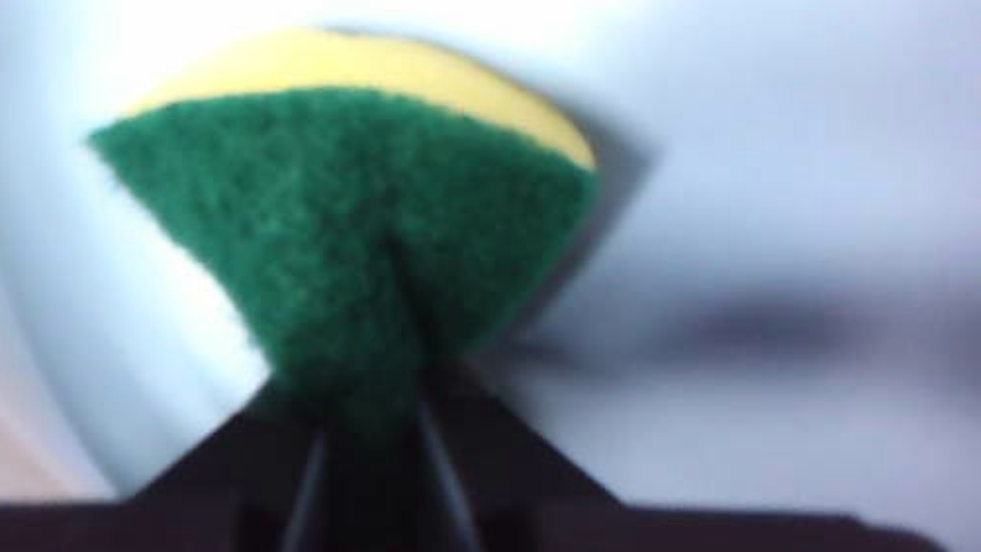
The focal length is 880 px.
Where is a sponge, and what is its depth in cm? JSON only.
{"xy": [378, 194], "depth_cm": 10.9}
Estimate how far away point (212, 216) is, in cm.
11.0
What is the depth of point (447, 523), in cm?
8.3
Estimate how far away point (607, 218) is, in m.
0.132
